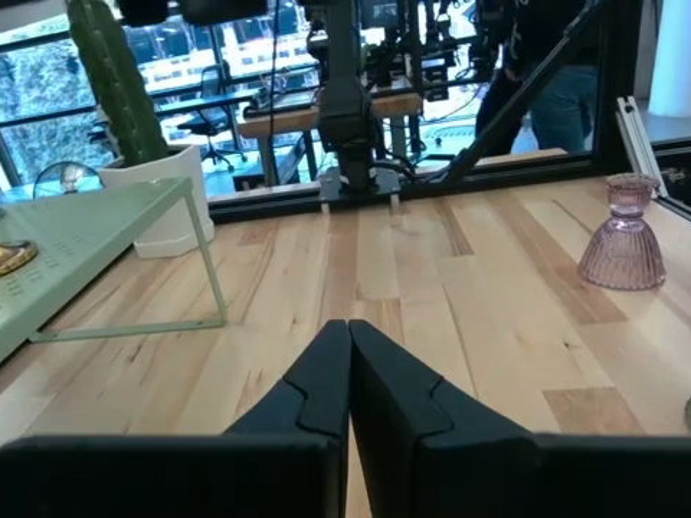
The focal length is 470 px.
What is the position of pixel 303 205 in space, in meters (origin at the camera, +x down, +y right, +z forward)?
(-0.088, -0.071, 0.764)

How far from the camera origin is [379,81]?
7.796 feet

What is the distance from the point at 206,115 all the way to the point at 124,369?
14.631ft

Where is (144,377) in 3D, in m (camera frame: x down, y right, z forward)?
(0.109, -0.184, 0.410)

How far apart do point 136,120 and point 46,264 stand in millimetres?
428

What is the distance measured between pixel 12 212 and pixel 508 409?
17.70 inches

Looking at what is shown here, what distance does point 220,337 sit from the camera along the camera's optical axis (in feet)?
1.50

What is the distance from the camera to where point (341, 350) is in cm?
8.7

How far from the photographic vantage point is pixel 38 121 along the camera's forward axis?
14.544 feet

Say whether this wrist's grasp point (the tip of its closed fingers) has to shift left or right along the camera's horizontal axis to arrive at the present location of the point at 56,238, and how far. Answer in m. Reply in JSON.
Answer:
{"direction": "left", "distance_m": 0.200}

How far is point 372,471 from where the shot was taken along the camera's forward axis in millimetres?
81

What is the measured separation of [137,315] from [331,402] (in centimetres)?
51.6

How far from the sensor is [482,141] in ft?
2.34

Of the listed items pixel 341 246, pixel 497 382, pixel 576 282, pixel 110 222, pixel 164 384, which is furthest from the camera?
pixel 341 246

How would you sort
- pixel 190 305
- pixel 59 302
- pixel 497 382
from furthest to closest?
pixel 190 305 → pixel 497 382 → pixel 59 302

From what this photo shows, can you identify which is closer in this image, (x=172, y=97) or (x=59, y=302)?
(x=59, y=302)

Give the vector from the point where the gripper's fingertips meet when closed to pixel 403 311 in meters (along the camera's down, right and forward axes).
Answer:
(0.031, 0.054, 0.347)

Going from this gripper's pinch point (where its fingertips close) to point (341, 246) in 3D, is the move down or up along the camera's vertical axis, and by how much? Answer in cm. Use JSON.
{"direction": "up", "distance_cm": 3.6}

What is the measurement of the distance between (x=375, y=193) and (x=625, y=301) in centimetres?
39.9

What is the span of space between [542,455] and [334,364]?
4.7 centimetres

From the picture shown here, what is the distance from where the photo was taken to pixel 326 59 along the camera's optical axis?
681 millimetres

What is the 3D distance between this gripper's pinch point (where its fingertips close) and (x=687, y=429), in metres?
0.29

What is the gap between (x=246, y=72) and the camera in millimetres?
4314

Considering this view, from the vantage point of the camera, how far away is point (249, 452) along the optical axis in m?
0.03

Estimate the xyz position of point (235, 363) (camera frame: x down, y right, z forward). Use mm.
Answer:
(94, -100, 414)

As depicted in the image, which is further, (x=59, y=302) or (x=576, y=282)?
(x=576, y=282)

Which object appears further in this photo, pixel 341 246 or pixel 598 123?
pixel 598 123
